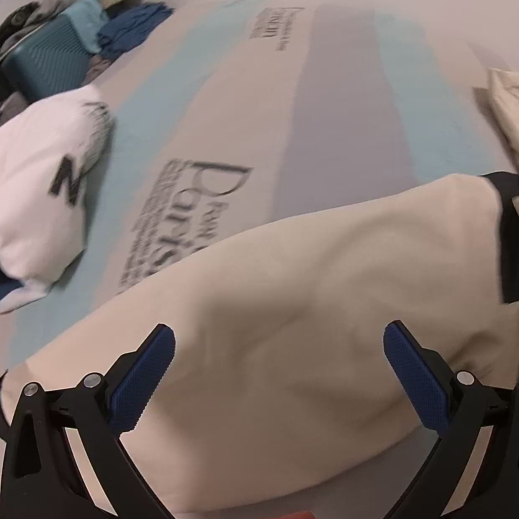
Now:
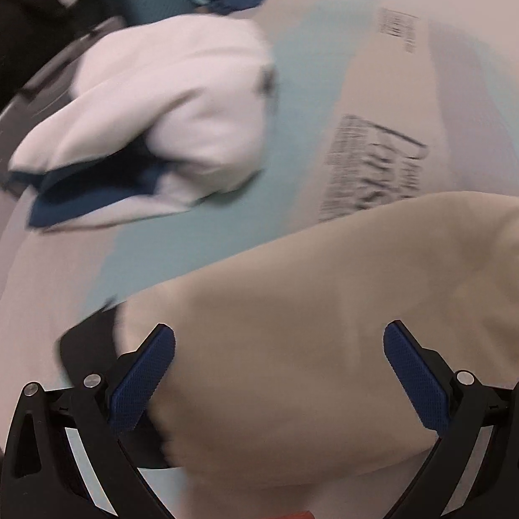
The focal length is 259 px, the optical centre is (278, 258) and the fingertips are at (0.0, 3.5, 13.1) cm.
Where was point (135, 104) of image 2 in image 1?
out of view
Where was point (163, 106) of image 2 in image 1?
out of view
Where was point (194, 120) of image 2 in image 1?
[2, 248]
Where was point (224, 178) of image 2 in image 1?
[45, 276]
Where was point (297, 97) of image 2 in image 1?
[130, 154]
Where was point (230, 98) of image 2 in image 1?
[23, 216]
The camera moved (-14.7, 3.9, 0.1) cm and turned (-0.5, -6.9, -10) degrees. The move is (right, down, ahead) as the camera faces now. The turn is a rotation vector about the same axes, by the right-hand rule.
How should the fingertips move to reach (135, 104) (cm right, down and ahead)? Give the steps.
Match in image 1: out of view, so can't triangulate
Estimated depth ≈ 15.8 cm
Right of the camera ≈ -11.5 cm
Down from the camera ≈ -12.4 cm
From the fingertips = (right, down, depth) − fingertips = (-11.5, -12.4, 15.8) − (0.0, 3.5, 13.1) = (-11.5, -15.9, 2.7) cm
Is that point where the fingertips would close? no
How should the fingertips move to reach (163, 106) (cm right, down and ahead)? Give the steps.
Match in image 1: out of view, so can't triangulate
Estimated depth ≈ 16.0 cm
Right of the camera ≈ -8.9 cm
Down from the camera ≈ -11.7 cm
From the fingertips = (right, down, depth) − fingertips = (-8.9, -11.7, 16.0) − (0.0, 3.5, 13.1) = (-8.9, -15.2, 2.9) cm
Is that point where the fingertips would close? no
